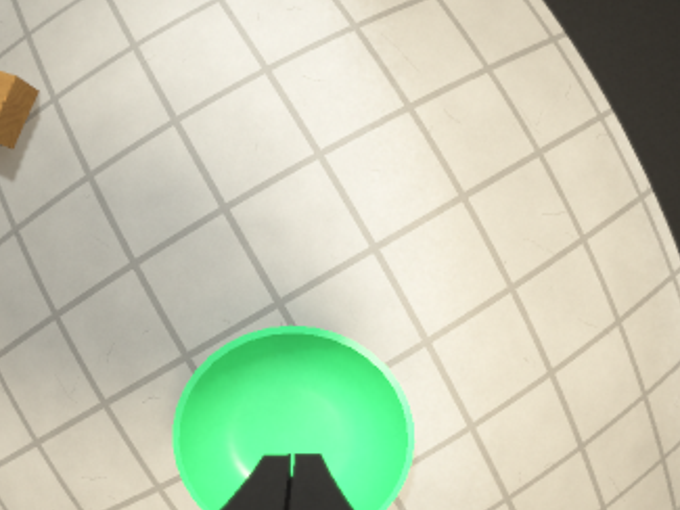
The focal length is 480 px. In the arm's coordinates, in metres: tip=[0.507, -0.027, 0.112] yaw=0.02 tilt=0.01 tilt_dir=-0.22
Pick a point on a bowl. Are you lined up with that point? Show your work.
Bowl: at (293, 412)
Going straight down, the gripper lands at: (295, 388)
Error right in the picture ≈ -0.001 m
Error up in the picture ≈ -0.012 m
Picture right, in the arm's axes = (cos(yaw), sin(yaw)) = (cos(0.02), sin(0.02)) = (1.000, 0.020)
Picture up, in the arm's axes = (-sin(yaw), cos(yaw)) = (-0.020, 1.000)
Move = error right × picture right + error up × picture up = -0.001 × (1.000, 0.020) + (-0.012) × (-0.020, 1.000) = (-0.001, -0.012) m
Goal = tip + move = (0.507, -0.027) + (-0.001, -0.012) = (0.506, -0.039) m
Length of the move = √((-0.001)² + (-0.012)²) = 0.012 m
Lined up (within 0.02 m)? 0.012 < 0.02, so yes
